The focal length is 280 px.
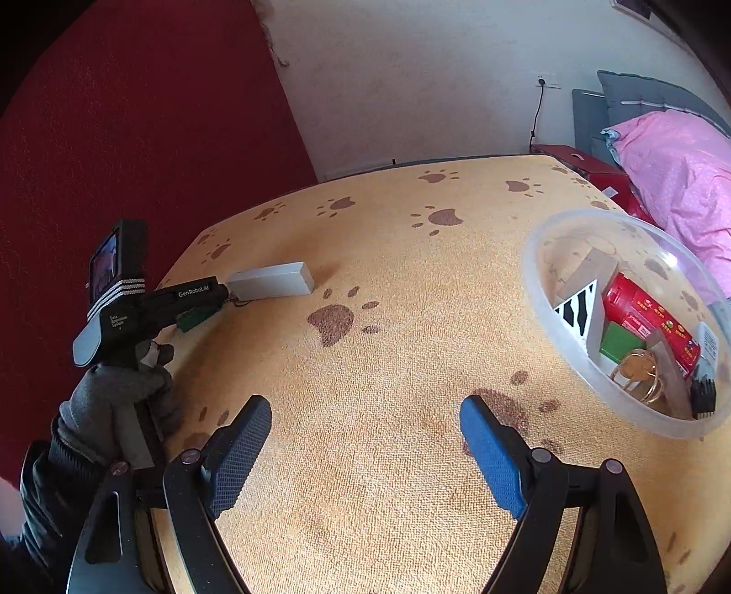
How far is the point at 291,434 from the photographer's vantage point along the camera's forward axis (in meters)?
0.170

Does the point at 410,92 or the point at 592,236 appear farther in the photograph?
the point at 410,92

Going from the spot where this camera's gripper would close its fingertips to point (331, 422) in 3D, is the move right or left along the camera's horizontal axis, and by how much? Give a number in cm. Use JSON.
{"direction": "left", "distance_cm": 2.4}

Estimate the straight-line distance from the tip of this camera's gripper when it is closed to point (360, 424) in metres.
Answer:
0.044

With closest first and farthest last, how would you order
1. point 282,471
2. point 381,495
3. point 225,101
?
1. point 381,495
2. point 282,471
3. point 225,101

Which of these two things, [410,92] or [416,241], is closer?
[416,241]

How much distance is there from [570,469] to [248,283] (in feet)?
0.930

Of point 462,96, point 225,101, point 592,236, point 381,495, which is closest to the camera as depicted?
point 381,495

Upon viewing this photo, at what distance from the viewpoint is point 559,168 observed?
34.7 centimetres

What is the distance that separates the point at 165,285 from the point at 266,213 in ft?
0.763

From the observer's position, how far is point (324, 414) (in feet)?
0.575

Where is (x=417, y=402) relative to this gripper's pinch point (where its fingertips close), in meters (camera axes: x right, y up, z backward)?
(0.029, -0.012, -0.035)

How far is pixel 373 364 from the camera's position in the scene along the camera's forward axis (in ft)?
0.630

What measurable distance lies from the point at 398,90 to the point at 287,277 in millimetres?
1413

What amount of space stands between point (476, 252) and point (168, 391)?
1.001 ft

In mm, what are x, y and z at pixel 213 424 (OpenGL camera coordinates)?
(-122, -81, -189)

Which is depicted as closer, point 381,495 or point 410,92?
point 381,495

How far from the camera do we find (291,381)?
200mm

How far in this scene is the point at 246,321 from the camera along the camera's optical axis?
0.862ft

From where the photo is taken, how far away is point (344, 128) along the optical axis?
1244 millimetres

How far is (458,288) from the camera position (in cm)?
21.9

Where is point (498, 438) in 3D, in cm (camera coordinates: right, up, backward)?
(4.3, -3.8, -8.0)

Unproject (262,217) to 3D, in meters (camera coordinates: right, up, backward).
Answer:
(-0.192, 0.191, -0.463)

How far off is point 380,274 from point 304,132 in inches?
57.79

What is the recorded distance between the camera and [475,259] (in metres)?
0.236

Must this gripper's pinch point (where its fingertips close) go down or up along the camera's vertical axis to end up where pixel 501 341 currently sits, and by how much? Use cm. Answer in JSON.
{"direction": "up", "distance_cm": 2.3}

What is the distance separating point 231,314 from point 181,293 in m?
0.082
